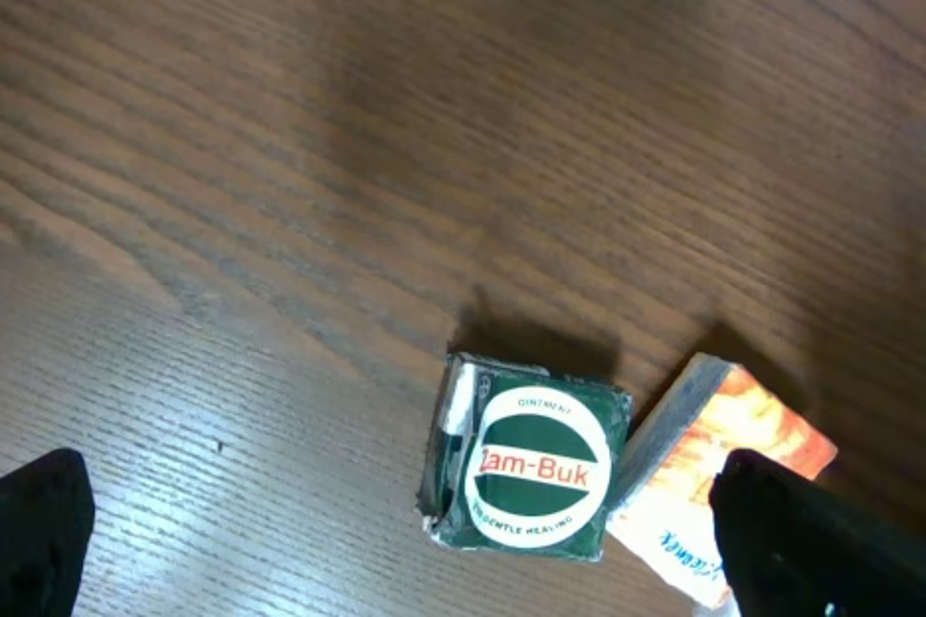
Question: How far off are the gripper fingertips from the green Zam-Buk box near <531, 426>? Report lengths in centimetres. No need to be exact.
Answer: About 13 centimeters.

